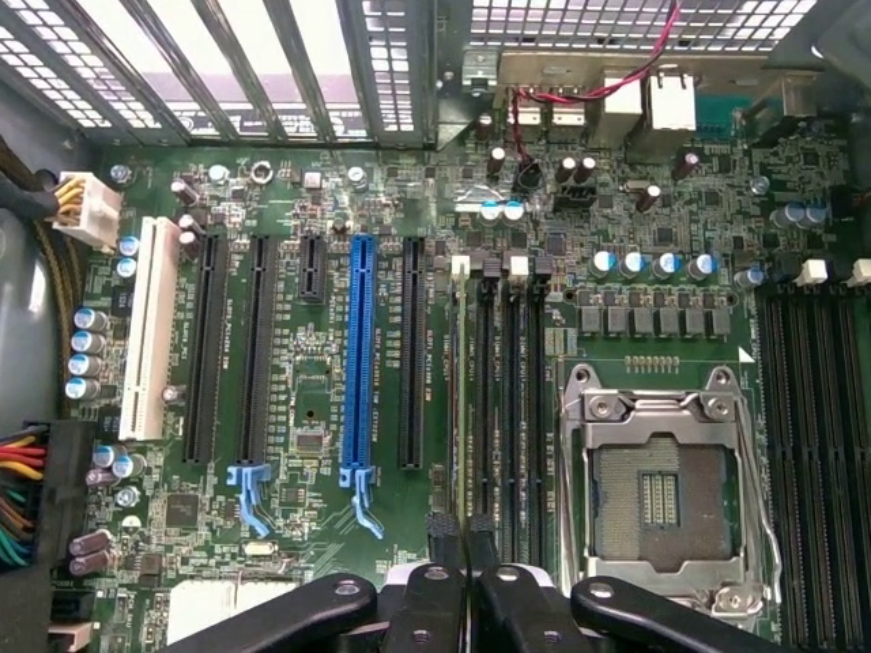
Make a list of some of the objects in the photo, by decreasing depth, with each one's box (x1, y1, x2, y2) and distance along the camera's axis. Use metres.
1. green computer motherboard: [56, 122, 856, 653], 0.217 m
2. white power connector: [53, 171, 122, 253], 0.209 m
3. red wire: [514, 3, 680, 103], 0.192 m
4. black power connector: [24, 420, 97, 566], 0.191 m

